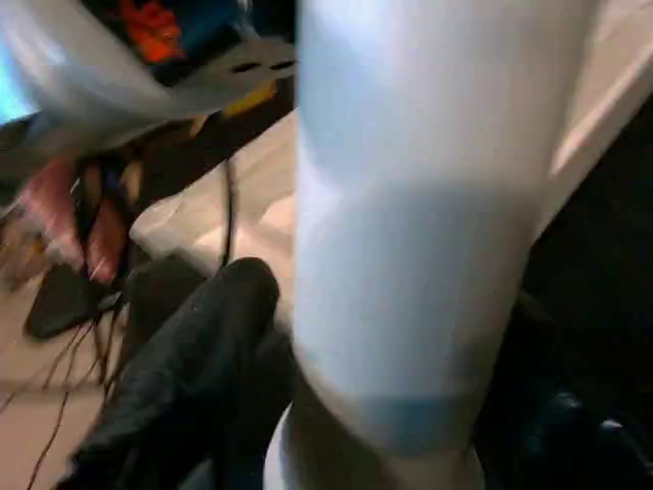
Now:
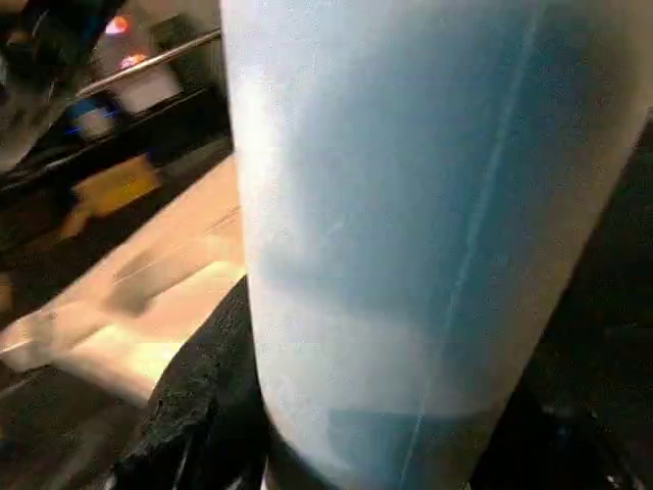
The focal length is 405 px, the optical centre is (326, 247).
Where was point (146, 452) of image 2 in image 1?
on the gripper
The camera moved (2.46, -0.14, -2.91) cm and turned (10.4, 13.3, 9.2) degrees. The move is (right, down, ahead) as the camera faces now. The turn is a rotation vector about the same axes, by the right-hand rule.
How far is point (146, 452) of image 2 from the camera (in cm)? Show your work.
Same point in image 1: it moves with the camera, so can't triangulate
Depth ~ 5.3 cm
